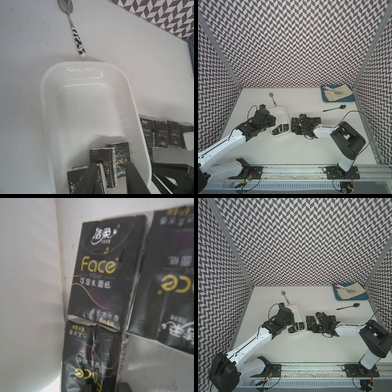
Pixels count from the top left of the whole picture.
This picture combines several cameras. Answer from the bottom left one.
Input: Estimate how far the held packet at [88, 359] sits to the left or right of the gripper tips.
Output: 0.008 m to the left
